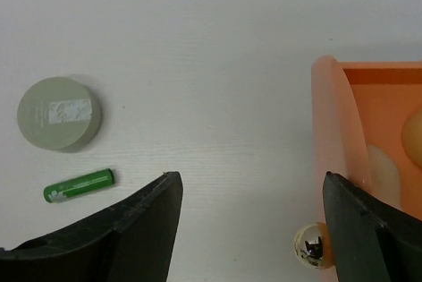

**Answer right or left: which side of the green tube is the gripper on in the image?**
Right.

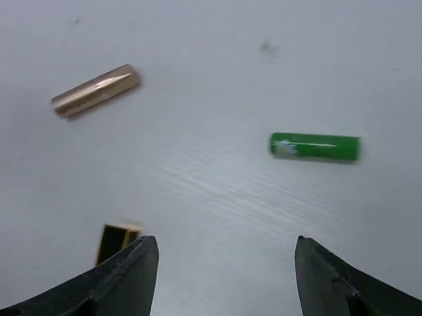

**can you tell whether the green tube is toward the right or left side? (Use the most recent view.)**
Right.

